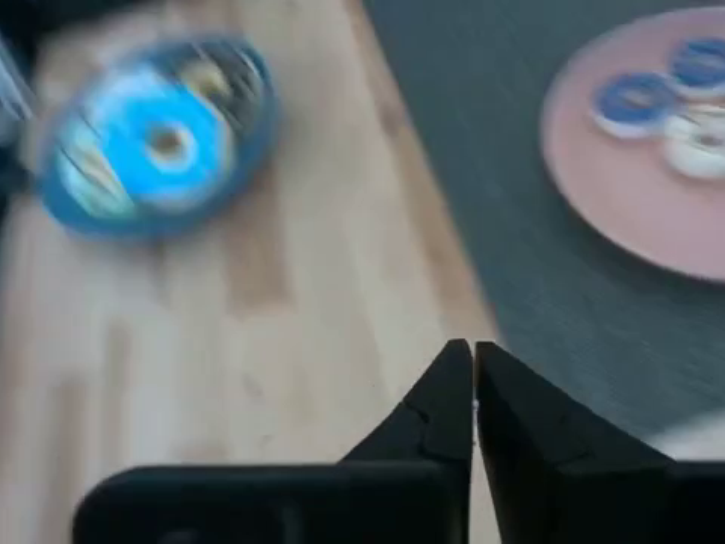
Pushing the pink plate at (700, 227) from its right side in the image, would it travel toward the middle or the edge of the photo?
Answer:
the middle
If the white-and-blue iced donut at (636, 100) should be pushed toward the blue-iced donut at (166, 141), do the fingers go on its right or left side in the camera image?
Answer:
right
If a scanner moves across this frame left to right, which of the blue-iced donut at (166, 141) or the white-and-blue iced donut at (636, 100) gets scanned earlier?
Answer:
the blue-iced donut
